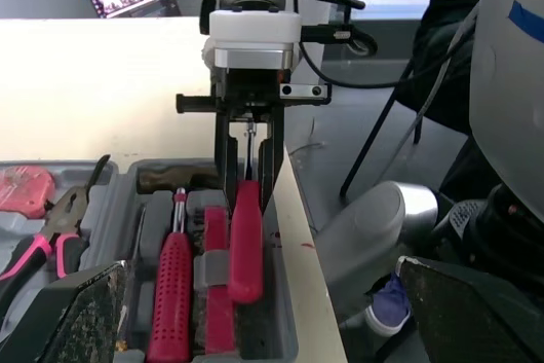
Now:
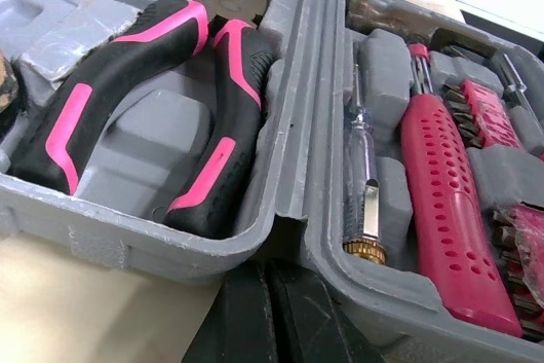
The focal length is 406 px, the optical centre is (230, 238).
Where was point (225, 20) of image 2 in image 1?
[58, 234]
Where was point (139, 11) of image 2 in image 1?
[12, 251]
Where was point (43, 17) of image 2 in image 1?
out of view
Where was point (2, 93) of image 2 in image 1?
out of view
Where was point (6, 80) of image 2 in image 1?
out of view
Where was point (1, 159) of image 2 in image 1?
out of view
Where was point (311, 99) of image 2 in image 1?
hidden
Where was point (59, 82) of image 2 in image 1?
out of view
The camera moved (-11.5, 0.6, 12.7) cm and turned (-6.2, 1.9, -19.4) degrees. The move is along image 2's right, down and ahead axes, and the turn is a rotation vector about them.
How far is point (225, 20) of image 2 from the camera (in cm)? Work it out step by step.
Match in image 1: (58, 234)
Lens distortion: small
Corrected for the turn = (58, 234) rotated by (6.2, -1.9, 19.4) degrees = (58, 129)
Shift in x = 58 − 225 = -167 px
Pixels from centre = 58 − 230 = -172 px
Depth = (focal length × move right − pixels from centre × move ahead) ÷ shift = (406 × (-11.5) − (-172) × 12.7) ÷ (-167) = (-4669 − (-2184.4)) ÷ (-167) = -2484.6 ÷ (-167) = 14.9 cm
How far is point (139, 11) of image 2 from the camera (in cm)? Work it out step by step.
Match in image 1: (12, 251)
Lens distortion: small
Corrected for the turn = (12, 251) rotated by (6.2, -1.9, 19.4) degrees = (8, 130)
Shift in x = 8 − 139 = -131 px
Pixels from centre = 8 − 230 = -222 px
Depth = (focal length × move right − pixels from centre × move ahead) ÷ shift = (406 × (-11.5) − (-222) × 12.7) ÷ (-131) = (-4669 − (-2819.4)) ÷ (-131) = -1849.6 ÷ (-131) = 14.1 cm
